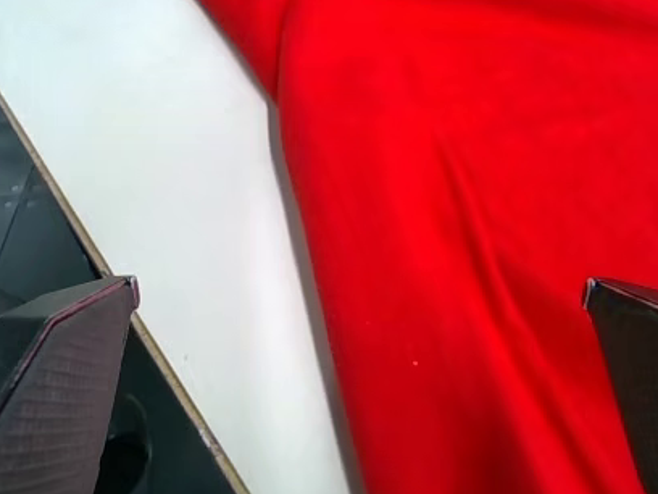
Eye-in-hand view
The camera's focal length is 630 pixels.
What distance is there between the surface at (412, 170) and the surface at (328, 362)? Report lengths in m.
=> 0.064 m
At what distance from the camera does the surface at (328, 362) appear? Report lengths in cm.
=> 15.0 cm
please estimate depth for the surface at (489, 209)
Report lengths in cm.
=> 17.9 cm
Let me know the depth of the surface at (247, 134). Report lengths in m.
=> 0.199 m
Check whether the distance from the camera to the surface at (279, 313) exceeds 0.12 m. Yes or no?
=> yes
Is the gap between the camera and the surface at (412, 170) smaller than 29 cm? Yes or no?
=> yes
